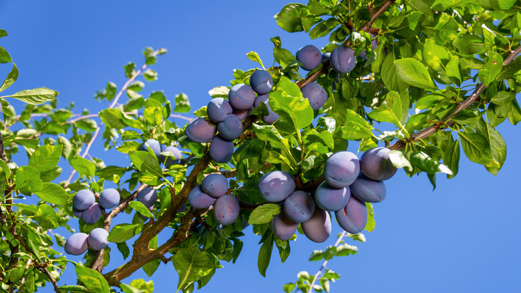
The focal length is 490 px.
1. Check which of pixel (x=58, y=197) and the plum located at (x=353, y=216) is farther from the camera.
Pixel (x=58, y=197)
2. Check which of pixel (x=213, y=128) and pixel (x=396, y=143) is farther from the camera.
Pixel (x=213, y=128)
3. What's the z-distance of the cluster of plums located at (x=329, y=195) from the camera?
Approximately 51.0 centimetres
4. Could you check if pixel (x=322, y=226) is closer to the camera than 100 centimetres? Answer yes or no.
Yes
